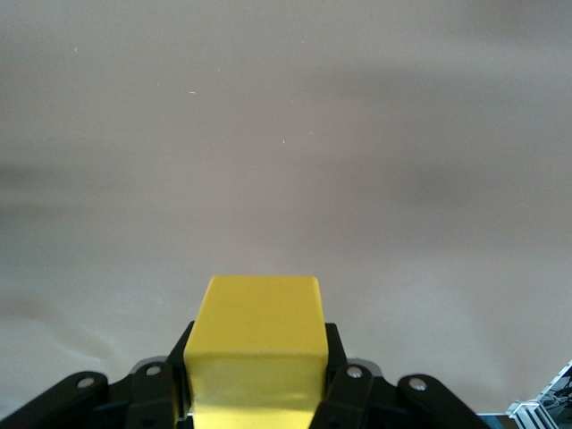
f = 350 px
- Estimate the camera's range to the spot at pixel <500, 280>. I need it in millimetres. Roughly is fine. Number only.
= 623
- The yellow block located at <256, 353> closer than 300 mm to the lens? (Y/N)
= Y
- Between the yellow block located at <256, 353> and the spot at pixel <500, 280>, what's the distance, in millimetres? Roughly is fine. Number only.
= 649
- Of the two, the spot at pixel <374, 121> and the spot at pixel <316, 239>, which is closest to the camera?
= spot at pixel <374, 121>
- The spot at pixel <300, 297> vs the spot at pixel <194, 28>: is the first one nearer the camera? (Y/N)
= Y
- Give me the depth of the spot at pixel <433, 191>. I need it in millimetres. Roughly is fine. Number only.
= 513
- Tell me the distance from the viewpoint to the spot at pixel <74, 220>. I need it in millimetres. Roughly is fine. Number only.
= 510
